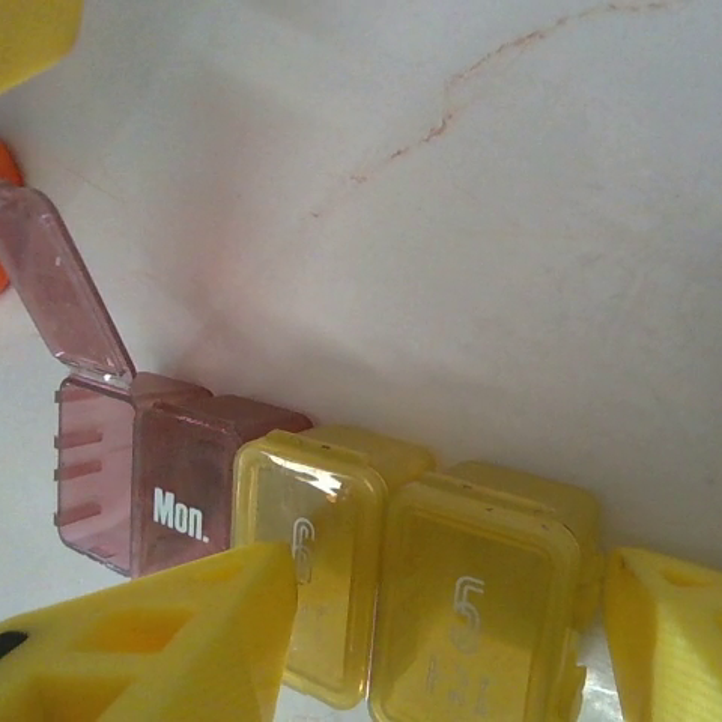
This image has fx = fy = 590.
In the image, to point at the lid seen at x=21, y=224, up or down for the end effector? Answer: up
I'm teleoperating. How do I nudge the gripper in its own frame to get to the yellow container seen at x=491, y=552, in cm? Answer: 0.5 right / 1.5 up / 1.1 back
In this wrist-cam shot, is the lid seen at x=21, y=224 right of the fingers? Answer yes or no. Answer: No.
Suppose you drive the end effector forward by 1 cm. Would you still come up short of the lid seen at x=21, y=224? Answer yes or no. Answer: Yes.
